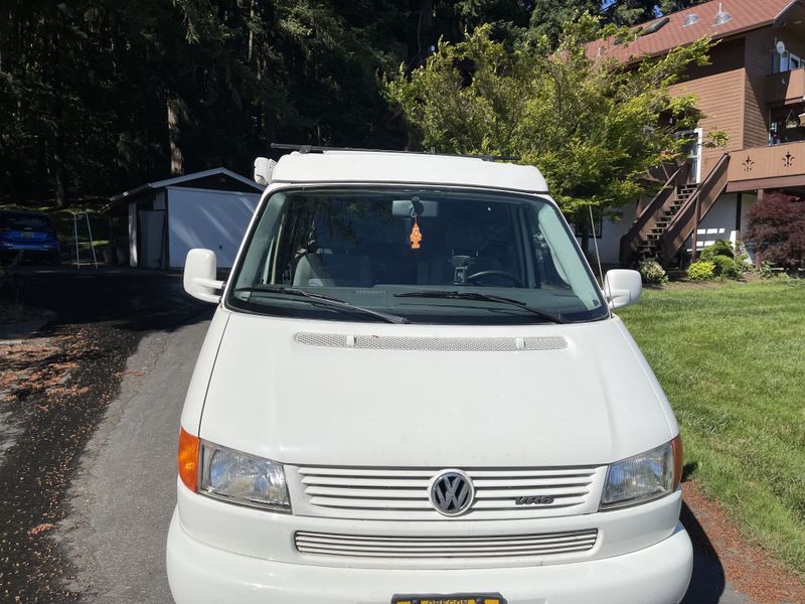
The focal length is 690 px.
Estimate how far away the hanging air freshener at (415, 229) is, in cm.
385.2
